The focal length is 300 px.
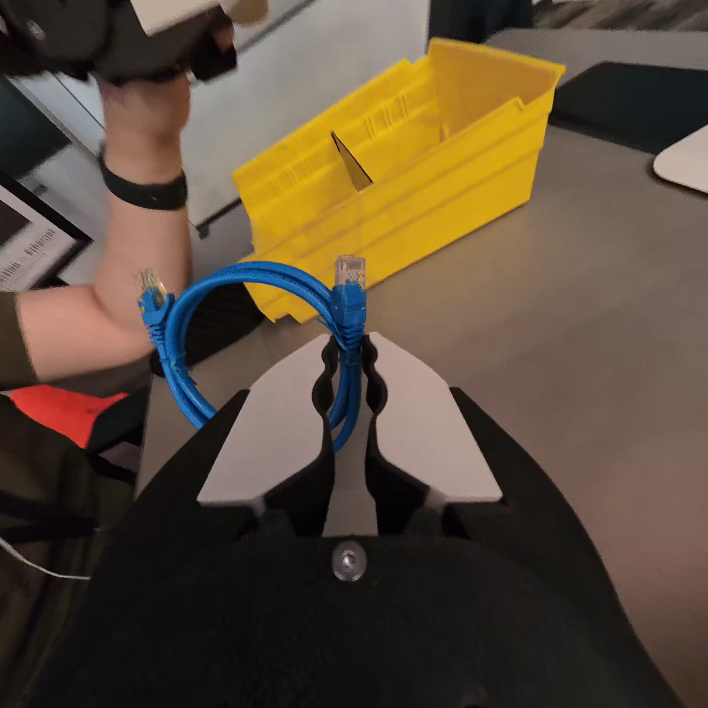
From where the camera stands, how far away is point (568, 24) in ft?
6.645

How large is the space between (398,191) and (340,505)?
0.801 feet

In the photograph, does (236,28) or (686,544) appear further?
(236,28)

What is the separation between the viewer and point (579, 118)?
32.9 cm

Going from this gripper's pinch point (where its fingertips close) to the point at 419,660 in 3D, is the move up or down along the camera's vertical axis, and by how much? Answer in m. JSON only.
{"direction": "down", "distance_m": 0.048}

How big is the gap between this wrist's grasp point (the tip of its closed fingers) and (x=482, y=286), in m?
0.175

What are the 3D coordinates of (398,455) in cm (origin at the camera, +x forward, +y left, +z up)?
(7.3, -1.1, -2.5)

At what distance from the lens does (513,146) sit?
0.782 feet

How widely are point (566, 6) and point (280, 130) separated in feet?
7.534

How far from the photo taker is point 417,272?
0.998 ft

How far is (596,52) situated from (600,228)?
331 mm

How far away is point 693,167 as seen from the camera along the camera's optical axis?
0.240m

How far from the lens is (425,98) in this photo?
363 millimetres

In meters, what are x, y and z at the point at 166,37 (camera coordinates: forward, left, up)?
(0.144, 0.091, 0.153)

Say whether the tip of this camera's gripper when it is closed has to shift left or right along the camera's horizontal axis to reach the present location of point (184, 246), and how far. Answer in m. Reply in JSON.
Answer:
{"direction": "left", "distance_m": 0.175}

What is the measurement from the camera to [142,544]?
0.056m

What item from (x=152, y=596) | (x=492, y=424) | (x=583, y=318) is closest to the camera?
(x=152, y=596)

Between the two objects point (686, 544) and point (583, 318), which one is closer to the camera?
point (686, 544)

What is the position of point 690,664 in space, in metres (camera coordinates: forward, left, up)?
(0.125, -0.141, -0.130)

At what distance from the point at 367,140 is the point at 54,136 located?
3.873ft

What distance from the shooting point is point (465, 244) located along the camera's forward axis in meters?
0.299

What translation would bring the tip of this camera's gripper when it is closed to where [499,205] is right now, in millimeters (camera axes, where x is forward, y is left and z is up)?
(139, -141, 135)

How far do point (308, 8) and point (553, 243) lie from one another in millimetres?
2766

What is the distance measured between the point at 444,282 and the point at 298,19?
2.741 meters

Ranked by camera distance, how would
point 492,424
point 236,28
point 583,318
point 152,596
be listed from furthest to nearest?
1. point 236,28
2. point 583,318
3. point 492,424
4. point 152,596

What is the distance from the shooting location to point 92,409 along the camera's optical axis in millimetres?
1538

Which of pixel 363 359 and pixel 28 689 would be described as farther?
pixel 28 689
